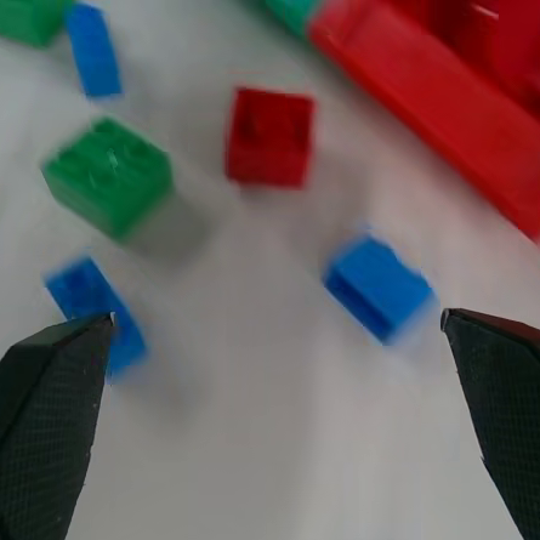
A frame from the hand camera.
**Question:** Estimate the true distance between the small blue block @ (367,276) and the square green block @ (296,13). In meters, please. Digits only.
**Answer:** 0.113

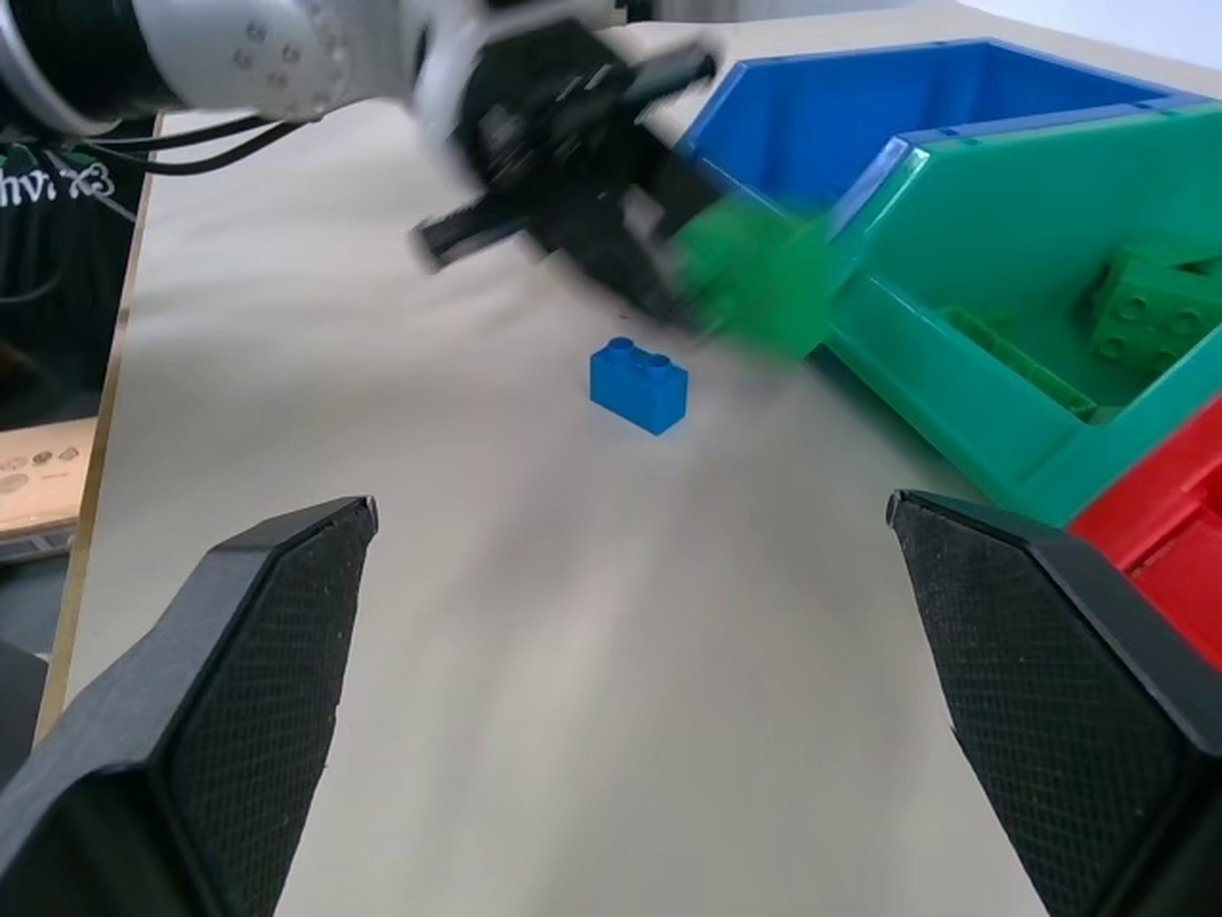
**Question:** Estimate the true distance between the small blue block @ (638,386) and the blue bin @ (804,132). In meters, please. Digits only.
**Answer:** 0.179

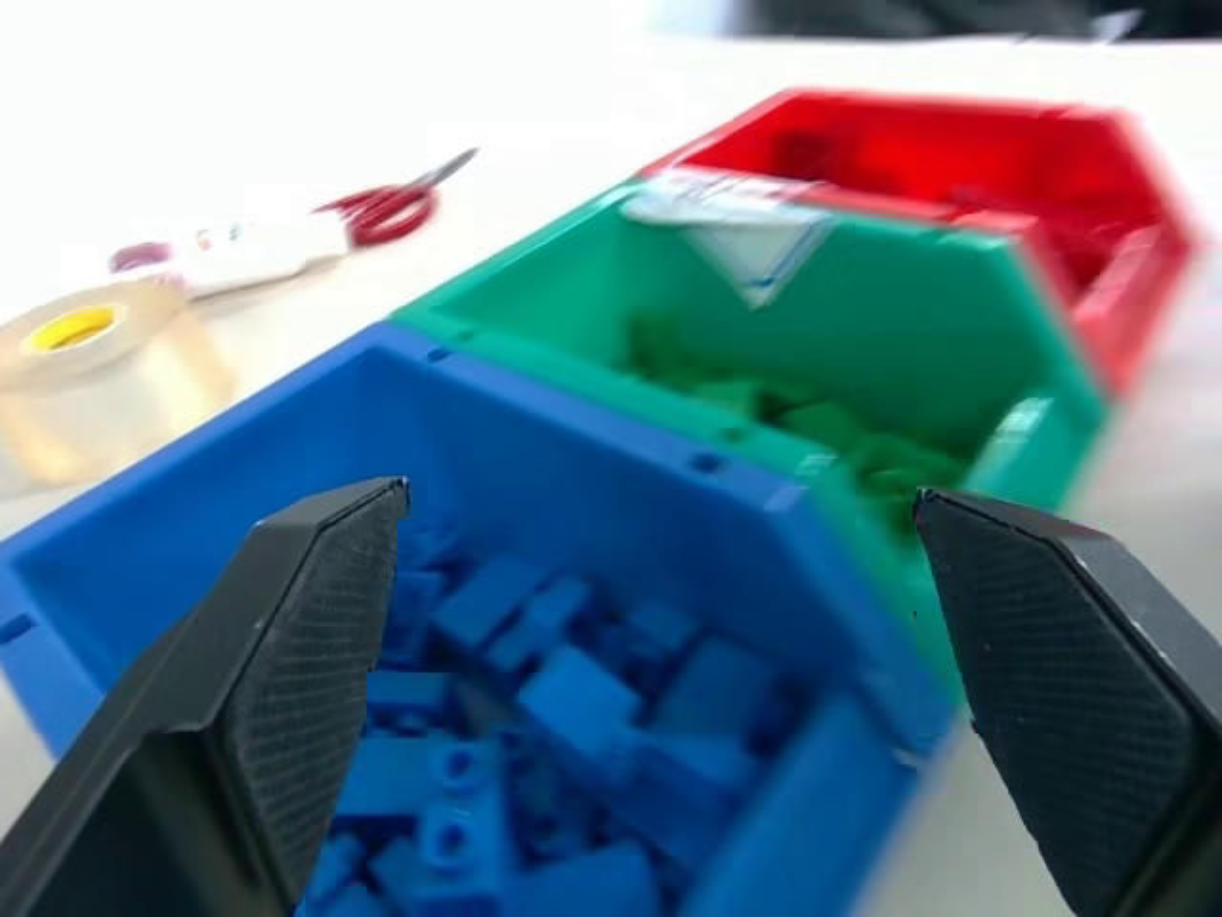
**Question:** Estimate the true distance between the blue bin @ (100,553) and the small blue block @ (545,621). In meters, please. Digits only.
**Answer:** 0.111

